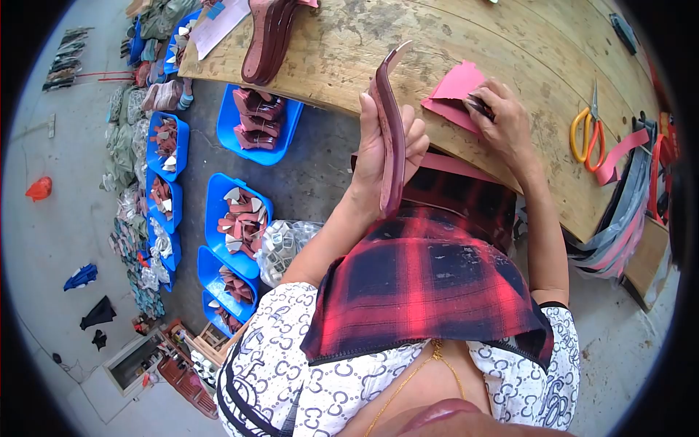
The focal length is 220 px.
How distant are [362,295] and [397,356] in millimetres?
62

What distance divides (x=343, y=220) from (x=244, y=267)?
1271 millimetres

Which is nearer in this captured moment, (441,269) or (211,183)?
(441,269)

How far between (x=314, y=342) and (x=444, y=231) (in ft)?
0.82

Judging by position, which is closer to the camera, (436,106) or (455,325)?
(455,325)

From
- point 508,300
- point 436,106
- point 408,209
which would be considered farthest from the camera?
point 408,209

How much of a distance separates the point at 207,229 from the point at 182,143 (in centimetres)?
64.7

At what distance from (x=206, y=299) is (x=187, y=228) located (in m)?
0.69

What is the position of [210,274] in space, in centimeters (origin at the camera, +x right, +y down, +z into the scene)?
(-111.1, 49.5, 156.4)

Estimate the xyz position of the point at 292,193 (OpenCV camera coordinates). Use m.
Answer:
(-0.282, -0.112, 1.197)

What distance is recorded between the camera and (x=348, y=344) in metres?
0.15

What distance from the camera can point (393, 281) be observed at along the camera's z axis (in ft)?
0.62

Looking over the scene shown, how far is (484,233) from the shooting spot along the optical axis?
0.37m

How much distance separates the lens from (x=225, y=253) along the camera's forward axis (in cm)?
137.0

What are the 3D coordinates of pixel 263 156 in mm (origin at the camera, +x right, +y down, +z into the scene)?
(-393, -281, 1015)

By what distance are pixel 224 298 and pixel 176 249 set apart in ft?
2.21

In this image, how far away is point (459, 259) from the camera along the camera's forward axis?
0.18 m

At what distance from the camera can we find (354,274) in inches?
8.20

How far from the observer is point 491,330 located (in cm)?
12.5

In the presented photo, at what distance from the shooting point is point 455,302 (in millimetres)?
161

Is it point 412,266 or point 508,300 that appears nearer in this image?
point 508,300

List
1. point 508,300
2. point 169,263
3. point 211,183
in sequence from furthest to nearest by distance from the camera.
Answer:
point 169,263 → point 211,183 → point 508,300

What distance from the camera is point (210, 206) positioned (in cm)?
124.8
